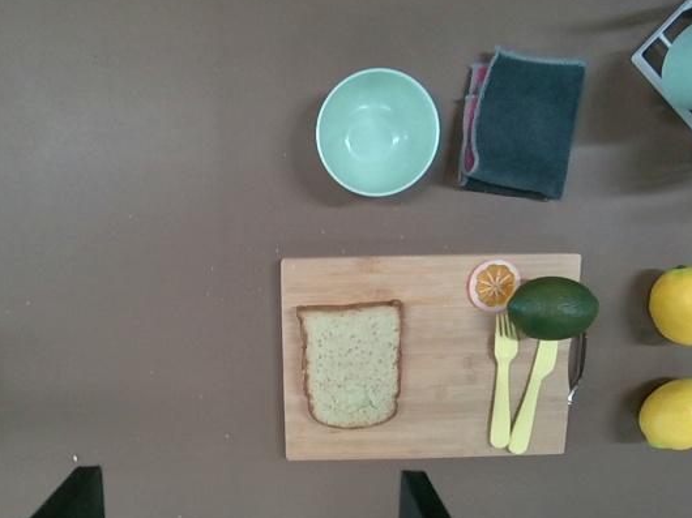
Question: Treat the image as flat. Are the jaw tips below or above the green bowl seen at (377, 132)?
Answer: Below.

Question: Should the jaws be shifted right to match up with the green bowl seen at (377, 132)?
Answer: Yes.

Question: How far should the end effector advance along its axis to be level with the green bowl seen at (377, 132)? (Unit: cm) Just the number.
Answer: 38.6

